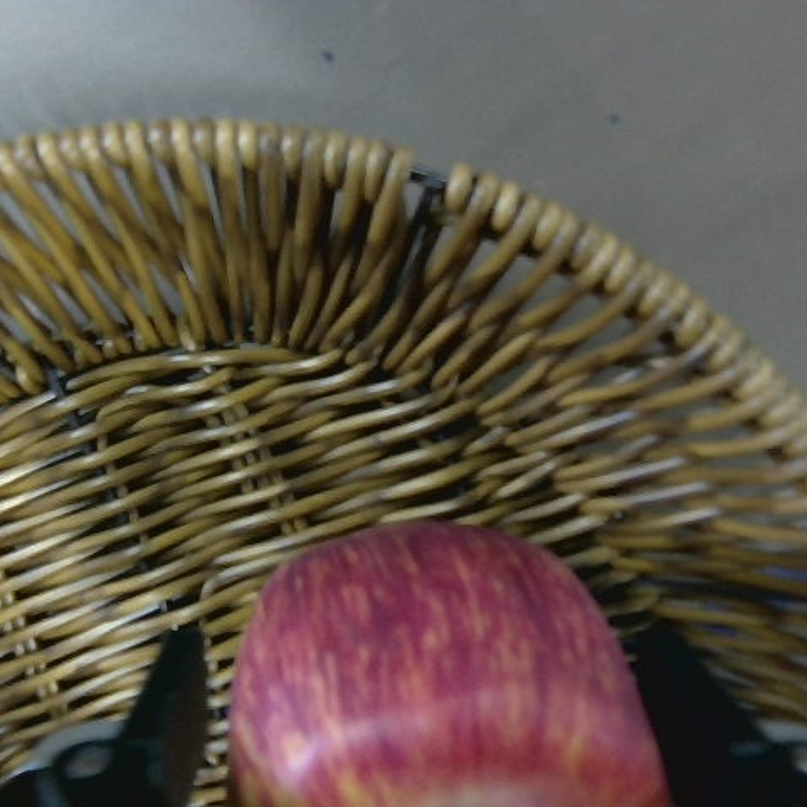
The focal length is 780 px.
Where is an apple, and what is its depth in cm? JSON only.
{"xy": [429, 664], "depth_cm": 10.1}
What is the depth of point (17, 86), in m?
0.146
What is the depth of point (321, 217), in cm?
12.9
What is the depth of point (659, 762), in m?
0.103
